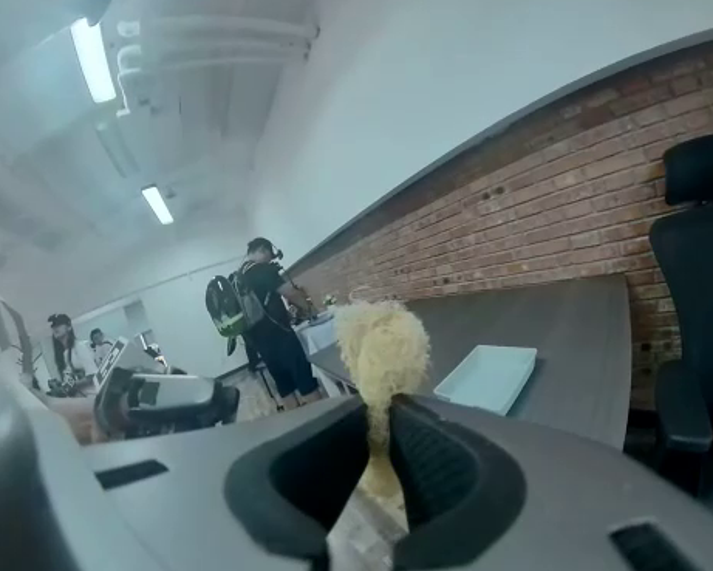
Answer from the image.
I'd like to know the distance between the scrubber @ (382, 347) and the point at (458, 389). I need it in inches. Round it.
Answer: A string stretched from the scrubber @ (382, 347) to the point at (458, 389) would measure 19 inches.
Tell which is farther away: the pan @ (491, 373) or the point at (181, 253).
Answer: Between the point at (181, 253) and the pan @ (491, 373), the one that lies farther from the camera is the point at (181, 253).
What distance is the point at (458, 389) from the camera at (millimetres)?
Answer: The z-distance from the camera to the point at (458, 389) is 482 millimetres.
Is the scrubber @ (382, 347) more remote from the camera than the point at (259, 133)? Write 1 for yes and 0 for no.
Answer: 0
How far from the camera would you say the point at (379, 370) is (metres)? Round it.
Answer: The point at (379, 370) is at a depth of 0.10 metres.
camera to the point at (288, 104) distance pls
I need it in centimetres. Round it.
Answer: Looking through the camera, the point at (288, 104) is about 180 centimetres away.
